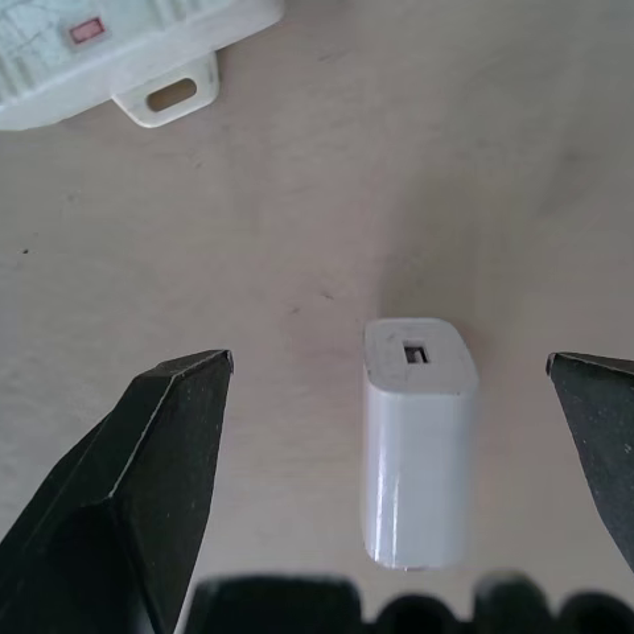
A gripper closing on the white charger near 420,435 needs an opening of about 0.022 m.
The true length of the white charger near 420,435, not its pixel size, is 0.056 m.
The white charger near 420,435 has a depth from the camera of 0.104 m.
